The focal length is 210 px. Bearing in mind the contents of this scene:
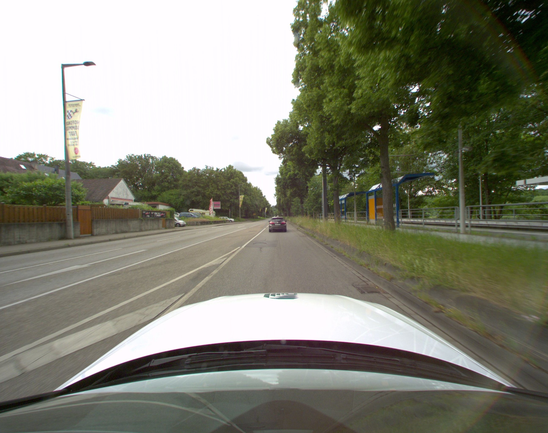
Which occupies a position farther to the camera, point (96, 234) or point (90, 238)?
point (96, 234)

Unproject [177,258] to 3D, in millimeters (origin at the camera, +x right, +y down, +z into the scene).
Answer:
(-3726, 1585, 7611)

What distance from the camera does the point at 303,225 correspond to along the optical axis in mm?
22617

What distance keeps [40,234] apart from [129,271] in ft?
36.8

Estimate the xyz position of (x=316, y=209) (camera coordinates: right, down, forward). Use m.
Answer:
(4.68, -0.67, 25.07)

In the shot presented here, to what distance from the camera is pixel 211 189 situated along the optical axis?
58.3m

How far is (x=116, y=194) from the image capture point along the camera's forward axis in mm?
37867

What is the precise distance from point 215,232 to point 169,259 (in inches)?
521

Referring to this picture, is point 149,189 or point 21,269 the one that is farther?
point 149,189

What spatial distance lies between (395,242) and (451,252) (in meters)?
1.48

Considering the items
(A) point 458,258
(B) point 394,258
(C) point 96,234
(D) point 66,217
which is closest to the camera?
(A) point 458,258

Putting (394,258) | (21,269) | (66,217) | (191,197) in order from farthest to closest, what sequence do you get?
(191,197) → (66,217) → (21,269) → (394,258)

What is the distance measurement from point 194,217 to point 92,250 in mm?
27041

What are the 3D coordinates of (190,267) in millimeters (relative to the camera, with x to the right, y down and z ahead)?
(-2634, 1549, 6211)

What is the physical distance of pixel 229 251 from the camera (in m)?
8.97

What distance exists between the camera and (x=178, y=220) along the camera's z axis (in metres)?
30.9

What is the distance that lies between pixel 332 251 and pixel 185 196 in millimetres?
56773

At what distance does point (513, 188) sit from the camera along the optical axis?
18.4 m

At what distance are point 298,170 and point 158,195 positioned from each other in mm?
53676

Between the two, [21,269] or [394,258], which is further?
[21,269]

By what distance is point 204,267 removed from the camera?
19.9 feet

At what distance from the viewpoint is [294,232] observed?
63.8 feet

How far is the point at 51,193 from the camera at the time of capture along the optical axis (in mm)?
16725
